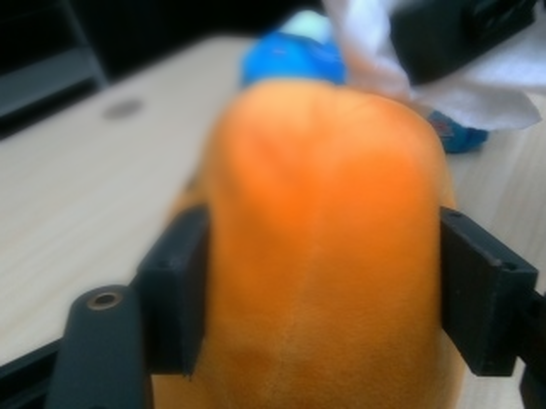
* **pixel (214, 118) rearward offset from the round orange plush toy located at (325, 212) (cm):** 31.2
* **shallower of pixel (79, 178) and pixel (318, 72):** pixel (318, 72)
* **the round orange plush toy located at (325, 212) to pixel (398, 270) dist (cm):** 2.0
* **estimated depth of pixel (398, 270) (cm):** 7.9
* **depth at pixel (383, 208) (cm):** 8.1
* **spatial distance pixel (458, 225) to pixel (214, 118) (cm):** 33.9
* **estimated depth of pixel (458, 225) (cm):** 8.4
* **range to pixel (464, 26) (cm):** 10.4
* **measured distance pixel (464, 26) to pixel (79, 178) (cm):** 33.7
